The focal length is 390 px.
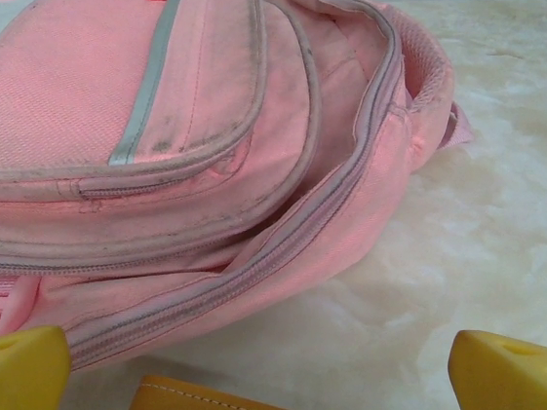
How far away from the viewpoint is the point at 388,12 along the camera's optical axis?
23.8 centimetres

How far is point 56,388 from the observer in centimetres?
8.8

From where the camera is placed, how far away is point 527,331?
165 millimetres

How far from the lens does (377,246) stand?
192mm

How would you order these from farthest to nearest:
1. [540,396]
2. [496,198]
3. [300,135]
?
[496,198] → [300,135] → [540,396]

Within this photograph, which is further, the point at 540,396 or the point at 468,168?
the point at 468,168

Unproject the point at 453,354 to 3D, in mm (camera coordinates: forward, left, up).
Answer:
(96, -45, -37)

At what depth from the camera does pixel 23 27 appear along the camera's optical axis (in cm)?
22.6

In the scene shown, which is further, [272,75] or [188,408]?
[272,75]

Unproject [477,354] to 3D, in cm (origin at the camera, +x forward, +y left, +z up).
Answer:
(8.6, -4.5, -3.3)

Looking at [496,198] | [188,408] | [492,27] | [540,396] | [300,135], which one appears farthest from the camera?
[492,27]

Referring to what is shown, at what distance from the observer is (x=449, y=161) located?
0.774ft

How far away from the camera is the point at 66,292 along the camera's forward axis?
0.156 m

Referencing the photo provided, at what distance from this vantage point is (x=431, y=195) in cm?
21.6

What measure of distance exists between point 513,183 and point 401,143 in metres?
0.100

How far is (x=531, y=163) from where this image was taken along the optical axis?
0.237m

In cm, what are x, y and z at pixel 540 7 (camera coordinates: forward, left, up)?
(39.4, -26.6, 19.7)

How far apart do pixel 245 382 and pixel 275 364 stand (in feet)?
0.045

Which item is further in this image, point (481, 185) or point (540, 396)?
point (481, 185)

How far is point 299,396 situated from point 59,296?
106mm

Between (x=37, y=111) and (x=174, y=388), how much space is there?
13.8 centimetres

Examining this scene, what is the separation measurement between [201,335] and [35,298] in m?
0.074

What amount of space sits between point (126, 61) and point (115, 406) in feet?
0.547
